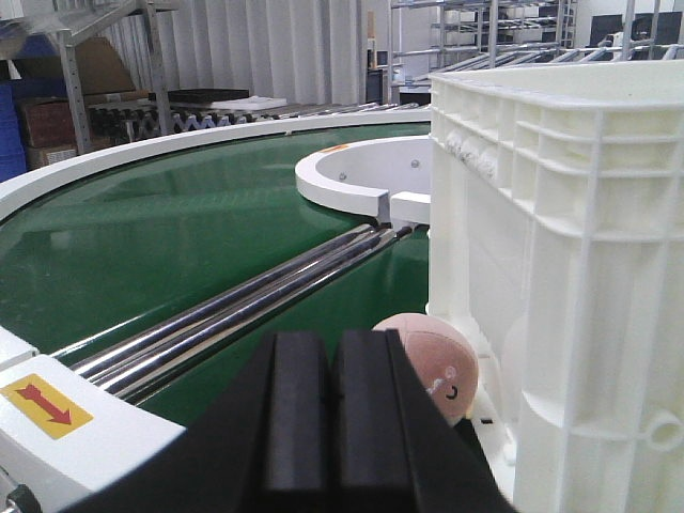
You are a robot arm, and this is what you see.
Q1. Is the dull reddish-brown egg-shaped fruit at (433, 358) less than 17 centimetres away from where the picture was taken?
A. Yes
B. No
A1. B. No

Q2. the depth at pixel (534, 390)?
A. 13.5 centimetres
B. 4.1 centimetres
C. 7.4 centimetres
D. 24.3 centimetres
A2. D. 24.3 centimetres

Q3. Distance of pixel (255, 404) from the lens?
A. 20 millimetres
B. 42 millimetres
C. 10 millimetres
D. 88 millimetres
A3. D. 88 millimetres

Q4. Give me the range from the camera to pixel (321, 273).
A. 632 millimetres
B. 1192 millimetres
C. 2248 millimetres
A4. A. 632 millimetres

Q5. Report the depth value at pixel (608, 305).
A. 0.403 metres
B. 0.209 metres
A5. B. 0.209 metres

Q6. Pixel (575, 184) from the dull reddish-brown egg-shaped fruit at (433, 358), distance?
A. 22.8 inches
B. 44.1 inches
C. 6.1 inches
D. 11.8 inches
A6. C. 6.1 inches

